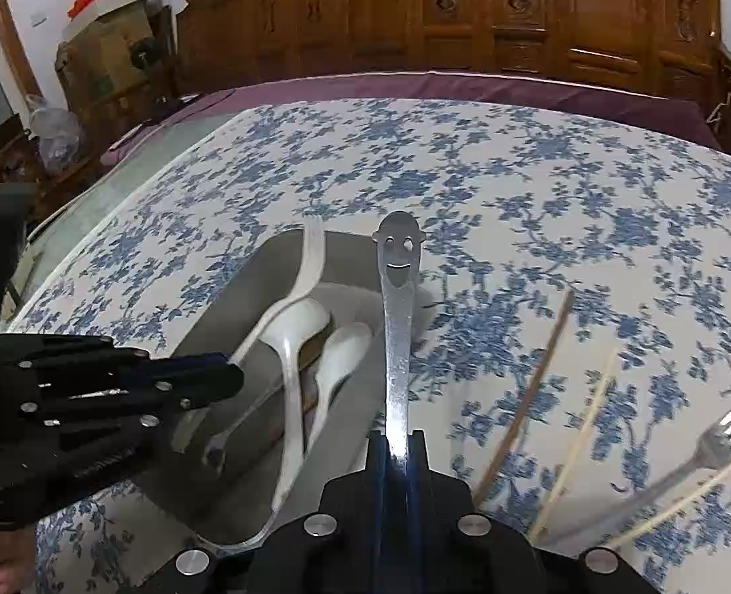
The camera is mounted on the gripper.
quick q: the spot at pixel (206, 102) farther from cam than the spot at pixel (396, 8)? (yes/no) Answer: Yes.
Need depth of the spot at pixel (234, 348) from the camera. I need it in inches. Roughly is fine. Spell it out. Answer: Eleven inches.
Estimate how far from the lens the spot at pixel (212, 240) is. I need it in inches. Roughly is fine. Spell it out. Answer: Seventeen inches.
